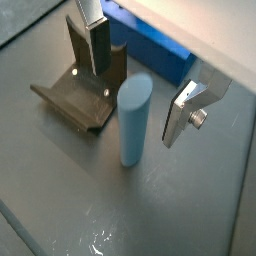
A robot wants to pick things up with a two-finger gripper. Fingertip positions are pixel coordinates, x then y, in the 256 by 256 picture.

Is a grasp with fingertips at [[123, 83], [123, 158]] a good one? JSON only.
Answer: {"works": true}

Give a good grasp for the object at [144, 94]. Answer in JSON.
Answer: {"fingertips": [[110, 114], [158, 117]]}

